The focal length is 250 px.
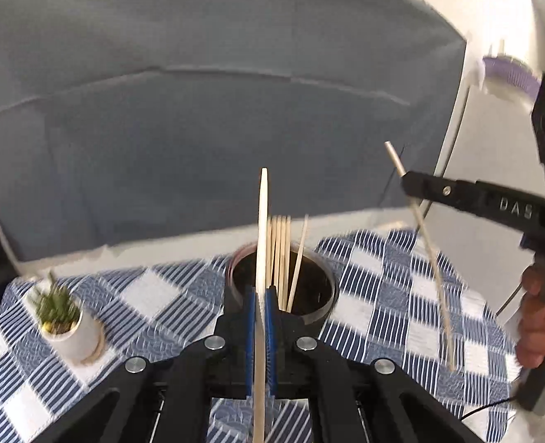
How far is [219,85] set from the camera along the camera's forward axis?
1.128 feet

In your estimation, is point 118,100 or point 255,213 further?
point 255,213

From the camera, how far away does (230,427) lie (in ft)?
0.729

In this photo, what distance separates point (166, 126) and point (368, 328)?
45.9cm

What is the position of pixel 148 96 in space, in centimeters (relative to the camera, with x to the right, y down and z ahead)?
(-17.8, -18.5, 30.7)

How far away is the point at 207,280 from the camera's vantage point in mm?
408

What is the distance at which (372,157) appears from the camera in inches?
22.26

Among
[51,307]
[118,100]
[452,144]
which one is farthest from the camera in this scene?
[452,144]

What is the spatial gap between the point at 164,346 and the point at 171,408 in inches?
12.12

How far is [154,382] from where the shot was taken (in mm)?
57

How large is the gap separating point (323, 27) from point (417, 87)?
1.026 ft

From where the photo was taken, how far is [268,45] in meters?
0.332

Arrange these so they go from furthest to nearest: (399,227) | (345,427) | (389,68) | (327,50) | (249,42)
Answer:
(399,227)
(389,68)
(327,50)
(249,42)
(345,427)

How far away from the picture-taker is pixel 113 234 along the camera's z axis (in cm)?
40.7

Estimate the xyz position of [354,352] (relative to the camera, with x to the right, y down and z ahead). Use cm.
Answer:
(12.7, 19.6, 33.3)

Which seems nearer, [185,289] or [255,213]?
[185,289]

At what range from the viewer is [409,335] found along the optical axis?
1.202 ft

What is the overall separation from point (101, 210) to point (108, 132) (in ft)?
0.467

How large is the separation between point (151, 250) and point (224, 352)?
453 mm

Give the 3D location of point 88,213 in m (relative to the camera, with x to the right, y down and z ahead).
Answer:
(-0.322, -0.018, 0.361)

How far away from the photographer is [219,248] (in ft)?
1.574

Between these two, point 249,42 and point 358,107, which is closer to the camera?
point 249,42

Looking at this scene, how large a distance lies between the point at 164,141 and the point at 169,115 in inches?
1.72
